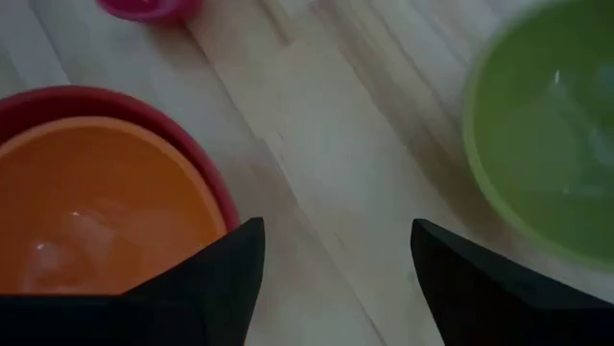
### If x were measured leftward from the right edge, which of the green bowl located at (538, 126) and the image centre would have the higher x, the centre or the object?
the centre

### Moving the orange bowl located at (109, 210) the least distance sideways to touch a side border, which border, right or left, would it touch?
left

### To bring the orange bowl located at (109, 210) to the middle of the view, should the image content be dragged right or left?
right

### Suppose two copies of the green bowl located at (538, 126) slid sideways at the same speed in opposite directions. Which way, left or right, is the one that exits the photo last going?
left

